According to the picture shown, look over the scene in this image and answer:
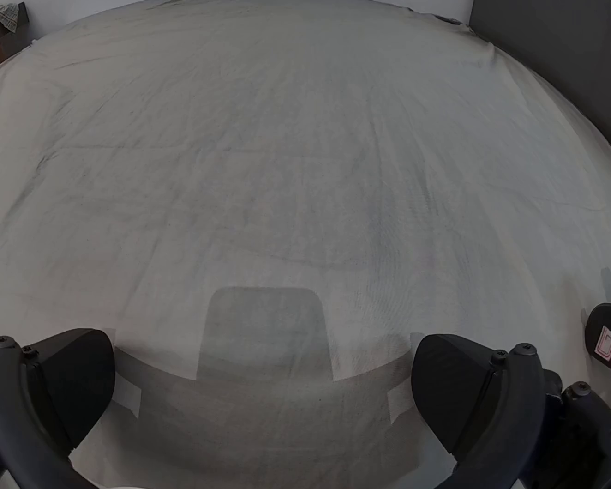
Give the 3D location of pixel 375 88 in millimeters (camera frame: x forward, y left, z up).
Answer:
(209, -70, 140)

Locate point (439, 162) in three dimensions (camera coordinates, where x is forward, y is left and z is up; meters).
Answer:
(0.160, -0.092, 0.052)

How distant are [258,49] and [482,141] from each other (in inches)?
10.09

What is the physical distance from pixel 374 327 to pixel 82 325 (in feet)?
0.388

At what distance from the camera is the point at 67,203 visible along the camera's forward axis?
0.106 metres

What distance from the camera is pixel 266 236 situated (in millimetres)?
115

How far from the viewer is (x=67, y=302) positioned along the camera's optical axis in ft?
0.269

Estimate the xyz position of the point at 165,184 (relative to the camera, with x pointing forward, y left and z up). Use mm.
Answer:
(123, 74, 31)

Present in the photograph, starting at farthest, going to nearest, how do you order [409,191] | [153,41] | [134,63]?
[153,41] > [134,63] > [409,191]

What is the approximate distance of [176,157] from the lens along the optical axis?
0.134 metres

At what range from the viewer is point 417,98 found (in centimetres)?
21.2

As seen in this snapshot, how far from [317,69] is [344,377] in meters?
0.256

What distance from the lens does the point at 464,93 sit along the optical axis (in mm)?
245

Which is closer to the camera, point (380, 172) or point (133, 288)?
point (133, 288)

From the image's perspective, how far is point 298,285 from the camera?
105 mm

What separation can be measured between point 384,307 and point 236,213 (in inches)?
3.06

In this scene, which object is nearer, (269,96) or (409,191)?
(409,191)

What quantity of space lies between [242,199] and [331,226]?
44 mm

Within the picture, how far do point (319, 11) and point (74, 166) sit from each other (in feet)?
1.928

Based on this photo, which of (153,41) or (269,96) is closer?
(269,96)

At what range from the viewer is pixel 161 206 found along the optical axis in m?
0.116

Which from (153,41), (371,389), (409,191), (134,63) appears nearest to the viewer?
(371,389)

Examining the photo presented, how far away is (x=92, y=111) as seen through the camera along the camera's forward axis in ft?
0.510
